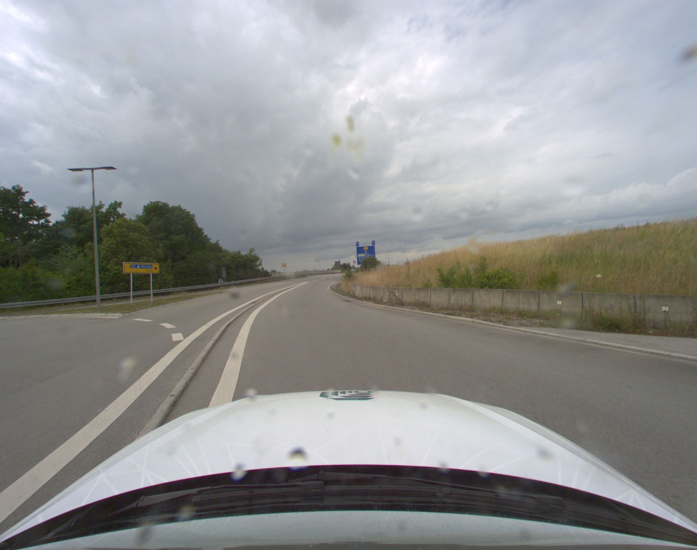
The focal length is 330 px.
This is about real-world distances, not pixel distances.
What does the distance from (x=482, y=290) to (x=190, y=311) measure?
1304 cm

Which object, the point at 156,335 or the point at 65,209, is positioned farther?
the point at 65,209

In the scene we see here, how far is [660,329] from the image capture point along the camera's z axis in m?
6.91

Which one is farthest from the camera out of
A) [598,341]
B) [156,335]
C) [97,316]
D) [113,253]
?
[113,253]

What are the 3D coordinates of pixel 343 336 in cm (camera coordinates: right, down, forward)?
(-12, 142, 770)

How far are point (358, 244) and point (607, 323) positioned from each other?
55599 millimetres

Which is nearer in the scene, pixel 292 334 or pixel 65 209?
pixel 292 334

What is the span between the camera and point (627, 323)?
7.33m

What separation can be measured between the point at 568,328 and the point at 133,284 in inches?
1406

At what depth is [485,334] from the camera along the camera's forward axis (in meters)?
7.33

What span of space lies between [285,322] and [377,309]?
4.31 meters

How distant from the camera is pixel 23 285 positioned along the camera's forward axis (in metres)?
24.7

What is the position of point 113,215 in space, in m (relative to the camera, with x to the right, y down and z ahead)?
(-31.09, -7.72, 42.13)

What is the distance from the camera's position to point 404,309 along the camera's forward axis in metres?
12.6

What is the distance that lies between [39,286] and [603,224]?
3890 centimetres

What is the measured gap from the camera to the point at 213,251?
54154 mm

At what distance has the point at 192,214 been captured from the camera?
5152cm

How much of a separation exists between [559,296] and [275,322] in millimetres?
8300

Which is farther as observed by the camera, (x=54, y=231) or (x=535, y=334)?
(x=54, y=231)

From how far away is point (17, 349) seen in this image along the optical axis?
7509 millimetres

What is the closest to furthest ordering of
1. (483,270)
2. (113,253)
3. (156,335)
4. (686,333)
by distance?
(686,333), (156,335), (483,270), (113,253)

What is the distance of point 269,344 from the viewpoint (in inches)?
275

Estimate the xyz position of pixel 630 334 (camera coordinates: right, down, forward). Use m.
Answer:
(5.64, 1.18, 6.67)
